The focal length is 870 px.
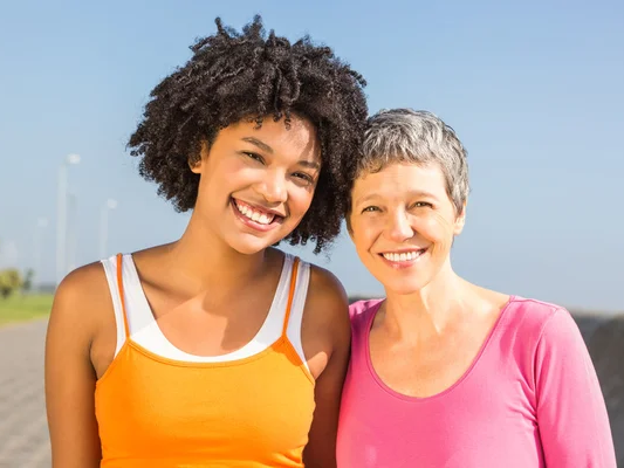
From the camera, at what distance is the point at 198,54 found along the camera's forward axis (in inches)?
123

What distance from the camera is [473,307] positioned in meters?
2.92

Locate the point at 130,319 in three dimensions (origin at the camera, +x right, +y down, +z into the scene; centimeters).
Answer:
(-62, 29, 294)

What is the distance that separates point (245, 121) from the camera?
2.90m

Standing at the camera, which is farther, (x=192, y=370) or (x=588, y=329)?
(x=588, y=329)

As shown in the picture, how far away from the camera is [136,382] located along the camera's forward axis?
9.36 feet

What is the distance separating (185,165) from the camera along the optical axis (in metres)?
3.28

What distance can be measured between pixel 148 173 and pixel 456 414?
155 cm

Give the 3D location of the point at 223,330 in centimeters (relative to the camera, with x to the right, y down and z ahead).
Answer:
(-31, 34, 300)

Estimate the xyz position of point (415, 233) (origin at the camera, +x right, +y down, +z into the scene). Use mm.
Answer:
(334, -2, 2812)

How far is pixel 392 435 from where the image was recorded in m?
2.80

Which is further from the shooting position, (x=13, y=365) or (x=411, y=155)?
(x=13, y=365)

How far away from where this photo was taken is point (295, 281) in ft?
10.3

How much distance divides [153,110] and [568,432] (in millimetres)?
1825

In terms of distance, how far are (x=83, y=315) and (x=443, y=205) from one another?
127 centimetres

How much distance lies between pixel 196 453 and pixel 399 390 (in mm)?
703

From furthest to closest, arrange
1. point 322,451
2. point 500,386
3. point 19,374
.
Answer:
1. point 19,374
2. point 322,451
3. point 500,386

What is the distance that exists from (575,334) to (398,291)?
1.88ft

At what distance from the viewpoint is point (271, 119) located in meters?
2.89

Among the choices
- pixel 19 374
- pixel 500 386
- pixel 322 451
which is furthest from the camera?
pixel 19 374

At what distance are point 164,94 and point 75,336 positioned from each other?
36.7 inches

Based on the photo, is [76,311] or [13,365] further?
[13,365]

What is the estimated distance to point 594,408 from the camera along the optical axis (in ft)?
8.54
